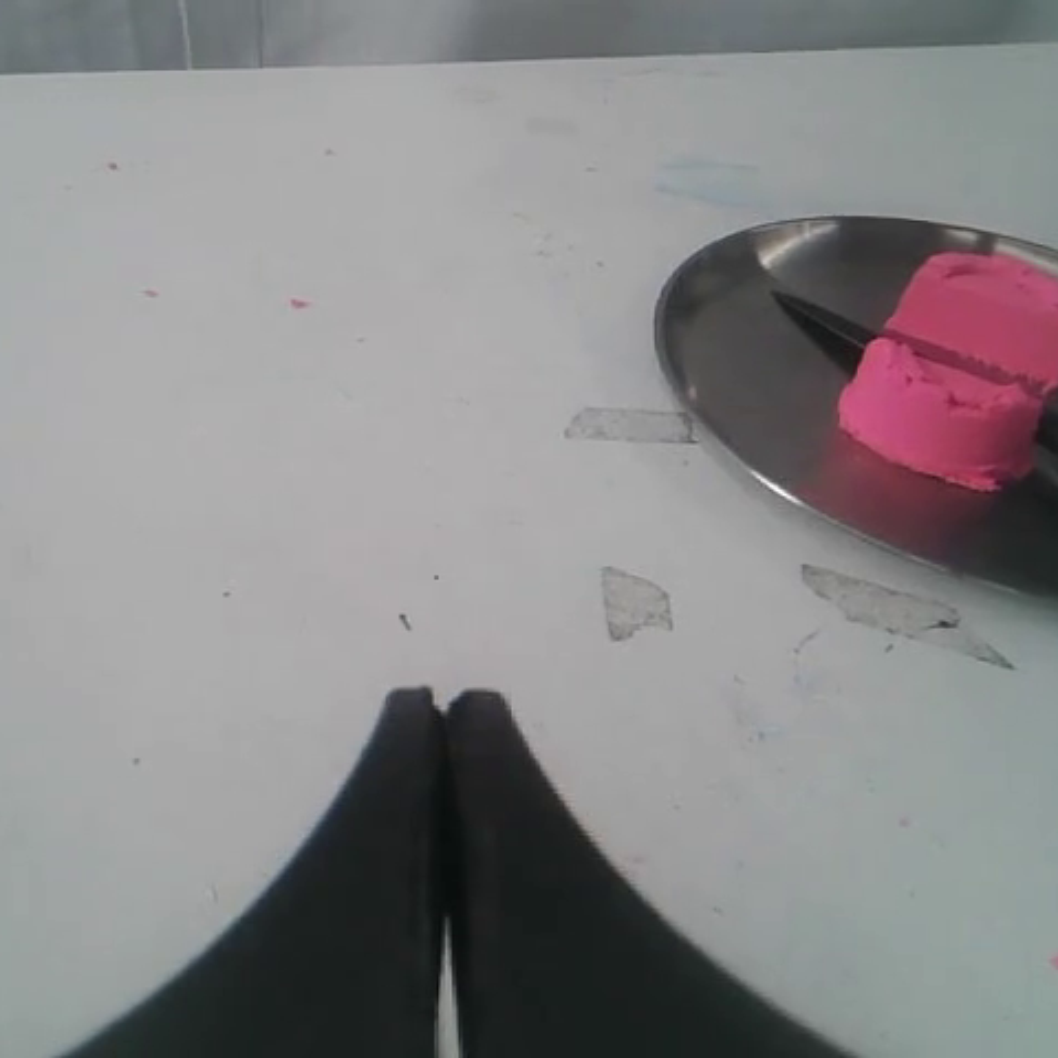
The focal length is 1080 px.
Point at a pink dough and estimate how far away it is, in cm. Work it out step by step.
Pixel: (959, 428)
Edges: (921, 472), (958, 371)
Apparent size = sqrt((958 - 921)^2 + (472 - 371)^2) = 108 px
Actual size ≈ 4.0 cm
Depth = focal length * actual size / apparent size = 1080 * 4.0 / 108 = 40.0 cm
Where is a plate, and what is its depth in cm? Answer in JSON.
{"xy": [754, 380], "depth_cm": 43.3}
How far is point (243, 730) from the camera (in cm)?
27.9
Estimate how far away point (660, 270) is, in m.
0.506
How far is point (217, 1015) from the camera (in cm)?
6.2
